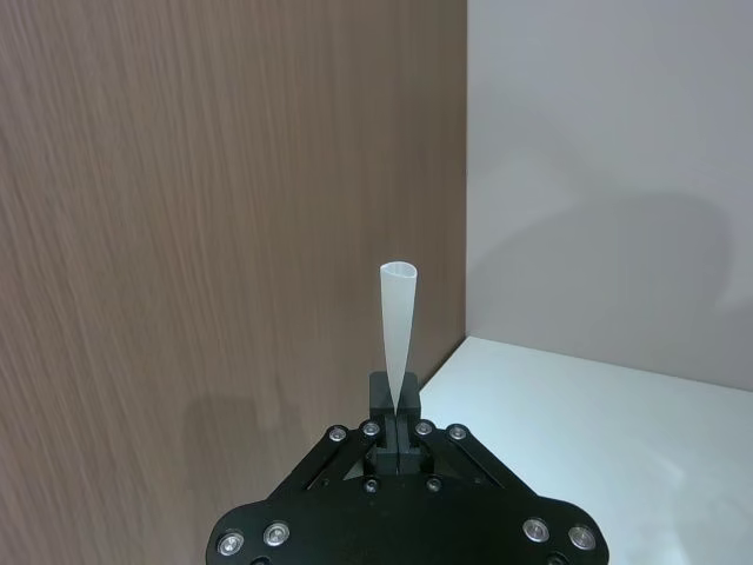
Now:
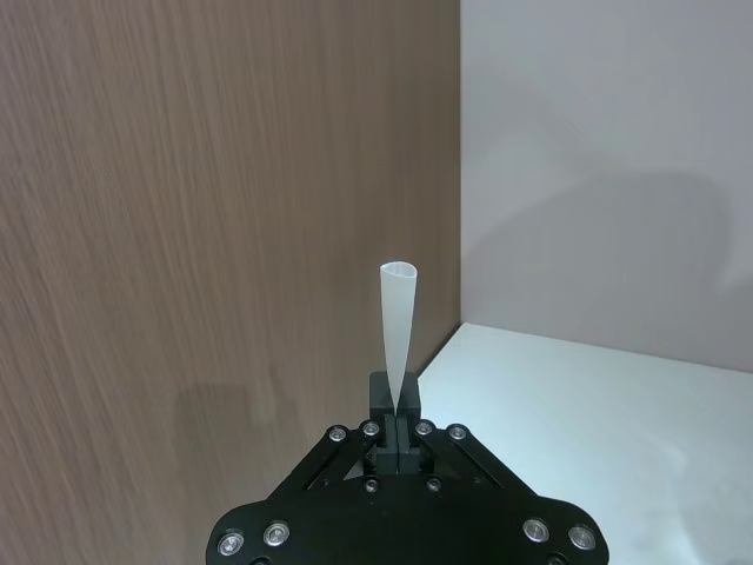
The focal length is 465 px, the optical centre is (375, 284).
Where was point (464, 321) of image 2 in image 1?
[468, 335]
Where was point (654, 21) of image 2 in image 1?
[654, 47]
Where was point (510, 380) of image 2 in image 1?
[511, 393]
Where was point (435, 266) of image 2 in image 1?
[440, 280]
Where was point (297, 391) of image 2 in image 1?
[302, 399]
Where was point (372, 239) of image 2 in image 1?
[377, 253]
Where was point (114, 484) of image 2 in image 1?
[128, 482]
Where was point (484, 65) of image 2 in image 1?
[489, 85]
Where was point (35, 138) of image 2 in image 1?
[68, 160]
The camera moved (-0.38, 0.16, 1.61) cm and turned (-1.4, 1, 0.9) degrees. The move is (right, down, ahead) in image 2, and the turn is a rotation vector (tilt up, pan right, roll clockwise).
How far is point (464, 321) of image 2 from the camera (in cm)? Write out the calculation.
In image 1: (468, 335)
Lens distortion: small
With the camera's turn undone = (468, 335) rotated by (1.4, -1, -0.9) degrees = (460, 322)
Disparity in x = 460 − 464 = -4 px, too small to triangulate
Depth ≈ 78.2 cm
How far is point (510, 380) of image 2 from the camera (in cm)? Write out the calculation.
In image 1: (511, 393)
Lens distortion: small
With the camera's turn undone = (511, 393) rotated by (1.4, -1, -0.9) degrees = (503, 379)
Disparity in x = 503 − 510 = -7 px, too small to triangulate
Depth ≈ 62.7 cm
